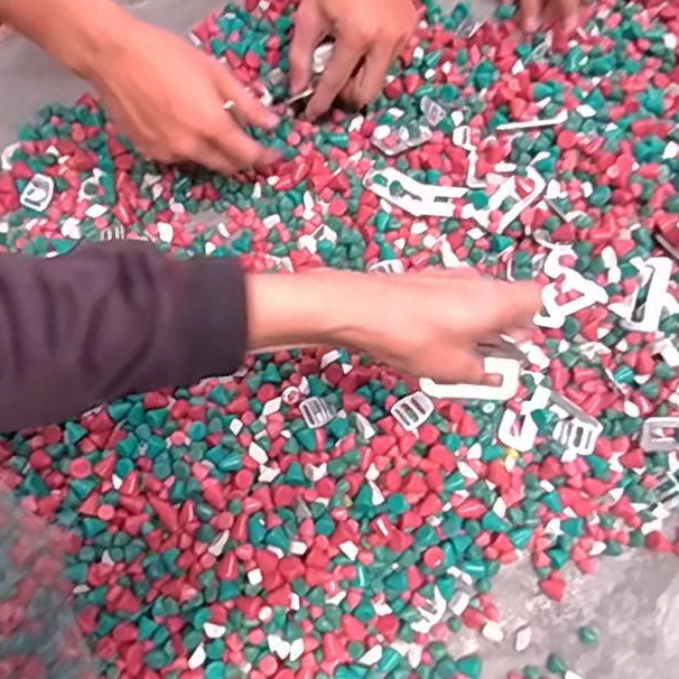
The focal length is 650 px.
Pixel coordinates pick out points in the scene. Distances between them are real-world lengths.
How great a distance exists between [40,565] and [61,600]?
0.027m

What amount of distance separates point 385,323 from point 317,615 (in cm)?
23.1

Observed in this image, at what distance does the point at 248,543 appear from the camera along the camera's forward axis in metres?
0.431

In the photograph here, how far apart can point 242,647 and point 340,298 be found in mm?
261

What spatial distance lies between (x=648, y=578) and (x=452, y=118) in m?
0.390

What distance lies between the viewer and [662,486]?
0.471m

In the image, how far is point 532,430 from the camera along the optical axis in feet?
1.581

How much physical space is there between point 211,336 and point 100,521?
0.753ft

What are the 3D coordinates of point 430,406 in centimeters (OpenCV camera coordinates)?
(6.5, 4.8, 46.3)

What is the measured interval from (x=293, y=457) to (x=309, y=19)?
323mm

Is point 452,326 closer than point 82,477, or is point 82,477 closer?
point 452,326

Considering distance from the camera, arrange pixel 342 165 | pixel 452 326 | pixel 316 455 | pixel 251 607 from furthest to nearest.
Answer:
pixel 342 165 → pixel 316 455 → pixel 251 607 → pixel 452 326

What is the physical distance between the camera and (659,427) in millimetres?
466

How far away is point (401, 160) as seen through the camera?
54.2 cm

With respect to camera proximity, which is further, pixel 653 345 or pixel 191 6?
pixel 191 6

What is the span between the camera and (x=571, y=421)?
18.84 inches

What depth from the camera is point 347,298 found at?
314 millimetres

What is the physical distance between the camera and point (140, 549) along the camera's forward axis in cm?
45.3

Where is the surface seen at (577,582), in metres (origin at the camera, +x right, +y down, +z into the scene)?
(0.170, 0.174, 0.463)

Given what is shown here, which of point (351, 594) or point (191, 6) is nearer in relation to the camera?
point (351, 594)

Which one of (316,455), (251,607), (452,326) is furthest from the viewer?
(316,455)

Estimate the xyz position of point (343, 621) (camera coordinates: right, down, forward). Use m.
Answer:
(0.003, 0.193, 0.445)

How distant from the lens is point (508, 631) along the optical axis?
45.6 cm
